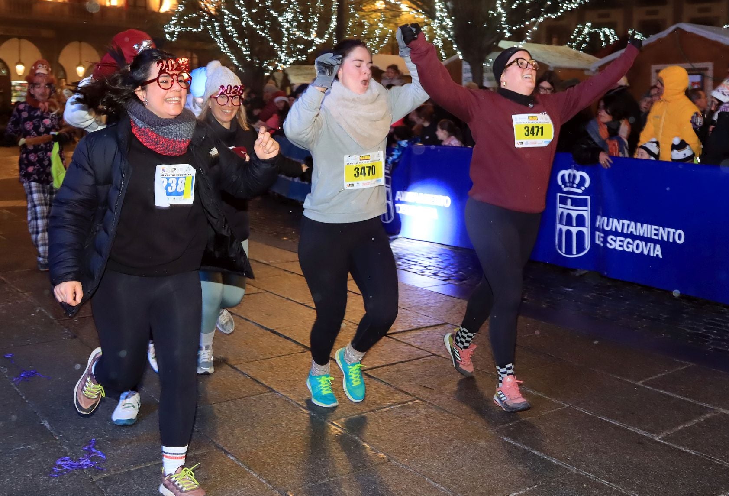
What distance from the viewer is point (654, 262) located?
25.1 feet

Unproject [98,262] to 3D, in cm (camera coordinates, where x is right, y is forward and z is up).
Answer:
(-110, 345, -6)

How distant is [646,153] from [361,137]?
16.0ft

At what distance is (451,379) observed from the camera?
5.23 meters

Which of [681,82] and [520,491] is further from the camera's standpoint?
[681,82]

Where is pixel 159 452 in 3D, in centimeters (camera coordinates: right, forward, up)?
(-100, 405, -100)

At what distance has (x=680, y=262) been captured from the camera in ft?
24.4

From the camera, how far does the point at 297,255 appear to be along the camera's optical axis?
9.26 metres

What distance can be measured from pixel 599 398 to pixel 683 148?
158 inches

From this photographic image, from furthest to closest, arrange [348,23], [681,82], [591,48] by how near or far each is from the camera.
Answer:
1. [591,48]
2. [348,23]
3. [681,82]

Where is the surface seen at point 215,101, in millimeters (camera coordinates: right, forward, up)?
(-878, 4887, 861)

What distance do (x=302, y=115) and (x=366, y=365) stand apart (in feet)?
6.50

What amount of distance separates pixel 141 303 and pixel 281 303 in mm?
3526

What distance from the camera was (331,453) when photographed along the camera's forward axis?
4091 mm

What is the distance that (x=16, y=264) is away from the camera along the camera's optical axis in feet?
27.6

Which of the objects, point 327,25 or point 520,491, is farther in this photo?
point 327,25

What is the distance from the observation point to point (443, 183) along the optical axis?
9967 millimetres

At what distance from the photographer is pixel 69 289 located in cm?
337

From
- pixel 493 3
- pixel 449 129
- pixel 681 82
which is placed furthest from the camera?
pixel 493 3

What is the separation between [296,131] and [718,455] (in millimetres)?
2659

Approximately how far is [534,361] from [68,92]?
338 centimetres

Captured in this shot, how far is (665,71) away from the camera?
8.27 meters
